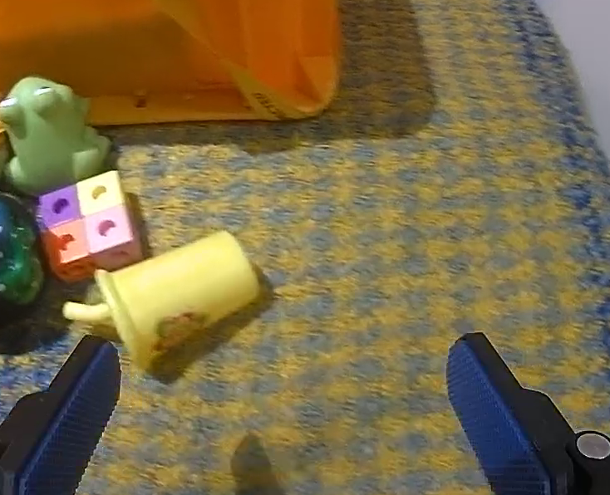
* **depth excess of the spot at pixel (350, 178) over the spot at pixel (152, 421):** 0.052 m
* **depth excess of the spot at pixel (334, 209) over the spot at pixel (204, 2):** 0.042 m
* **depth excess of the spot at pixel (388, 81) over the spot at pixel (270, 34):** 0.055 m
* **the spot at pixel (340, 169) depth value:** 0.241 m
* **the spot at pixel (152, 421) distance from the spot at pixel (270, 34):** 0.169 m
